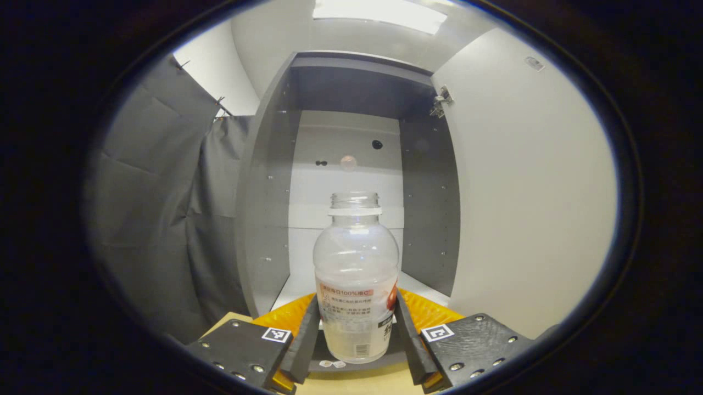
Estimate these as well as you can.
Operator: Estimate the camera's range to point column 494, row 250. A rough figure will do. Reply in plain English.
Robot: That's 0.19 meters.
Operator: How far does point column 247, row 159 lie from the point of view of this shot? A rough figure will do. Reply in plain English.
Robot: Around 0.22 meters.
Operator: From the camera, how far is point column 239, row 158? A rough figure will do. Reply in plain English.
Robot: About 0.95 meters.
